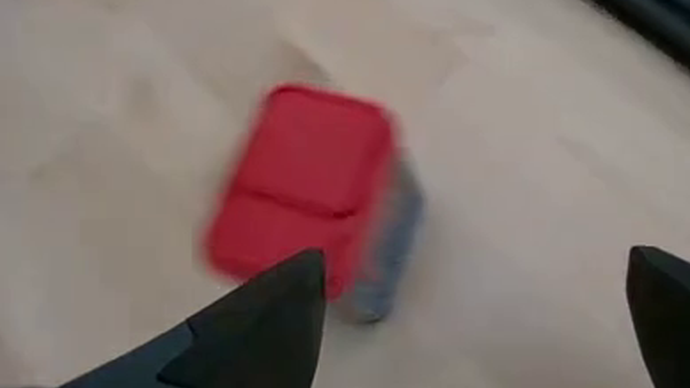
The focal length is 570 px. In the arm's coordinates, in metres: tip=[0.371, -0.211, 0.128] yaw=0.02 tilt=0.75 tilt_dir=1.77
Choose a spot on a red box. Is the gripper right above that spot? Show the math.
Red box: at (314, 174)
Going straight down, the gripper lands at: (497, 334)
Offset right in the picture: about -0.049 m
Offset up in the picture: about 0.038 m
Picture right, in the arm's axes = (cos(yaw), sin(yaw)) = (cos(0.02), sin(0.02)) = (1.000, 0.020)
Picture up, in the arm's axes = (-sin(yaw), cos(yaw)) = (-0.020, 1.000)
Move = offset right * picture right + offset up * picture up = -0.049 * (1.000, 0.020) + 0.038 * (-0.020, 1.000) = (-0.050, 0.037) m
New position = tip + move = (0.371, -0.211) + (-0.050, 0.037) = (0.321, -0.174) m
Length of the move = sqrt((-0.050)^2 + 0.037^2) = 0.062 m
Lined up (within 0.02 m)? 0.062 >= 0.02, so no
